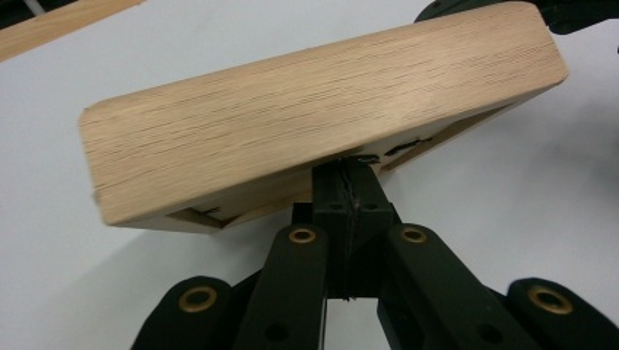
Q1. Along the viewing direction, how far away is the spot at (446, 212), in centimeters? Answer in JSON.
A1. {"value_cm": 18.5}

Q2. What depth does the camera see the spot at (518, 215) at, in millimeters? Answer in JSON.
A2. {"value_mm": 184}

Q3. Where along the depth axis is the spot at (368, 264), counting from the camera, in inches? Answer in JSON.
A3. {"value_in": 3.0}

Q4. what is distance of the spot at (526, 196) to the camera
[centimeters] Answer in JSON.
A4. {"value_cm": 19.1}

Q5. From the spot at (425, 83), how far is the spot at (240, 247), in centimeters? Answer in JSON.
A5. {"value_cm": 13.3}

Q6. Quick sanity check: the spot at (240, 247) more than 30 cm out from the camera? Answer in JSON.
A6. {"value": false}

